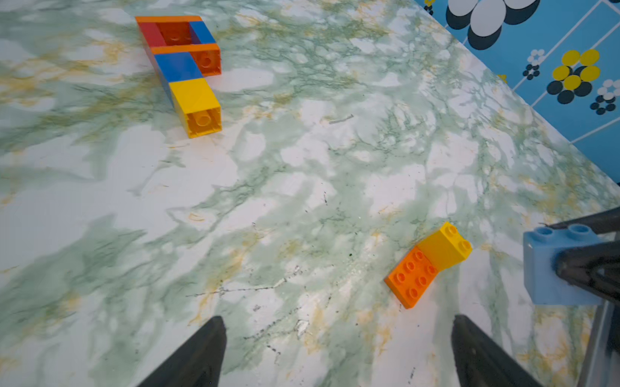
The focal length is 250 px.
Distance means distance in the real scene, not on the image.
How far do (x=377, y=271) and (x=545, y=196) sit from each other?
33.7 cm

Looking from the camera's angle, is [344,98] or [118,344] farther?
[344,98]

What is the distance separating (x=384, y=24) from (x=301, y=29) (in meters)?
0.210

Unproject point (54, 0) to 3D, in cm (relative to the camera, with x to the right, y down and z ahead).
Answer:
(-28.1, -20.0, 30.2)

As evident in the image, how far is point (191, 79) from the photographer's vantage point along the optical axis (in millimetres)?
252

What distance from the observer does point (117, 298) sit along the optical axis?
18.4 cm

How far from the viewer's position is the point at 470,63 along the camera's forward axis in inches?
20.89

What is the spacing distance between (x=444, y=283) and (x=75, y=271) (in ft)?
0.991

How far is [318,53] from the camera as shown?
38.7cm

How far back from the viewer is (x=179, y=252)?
0.206m

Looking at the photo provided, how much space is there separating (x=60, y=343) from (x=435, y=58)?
0.627 metres

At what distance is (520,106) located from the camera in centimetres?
49.6

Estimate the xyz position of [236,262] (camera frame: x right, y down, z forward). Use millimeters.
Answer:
(-58, 52, 212)

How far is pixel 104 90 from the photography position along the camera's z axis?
261 mm

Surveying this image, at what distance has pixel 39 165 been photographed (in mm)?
214

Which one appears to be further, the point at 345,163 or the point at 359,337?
the point at 345,163

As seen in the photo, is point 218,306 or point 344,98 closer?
point 218,306

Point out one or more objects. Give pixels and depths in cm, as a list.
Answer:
- pale blue brick (550, 267): 13.2 cm
- yellow brick (445, 248): 22.1 cm
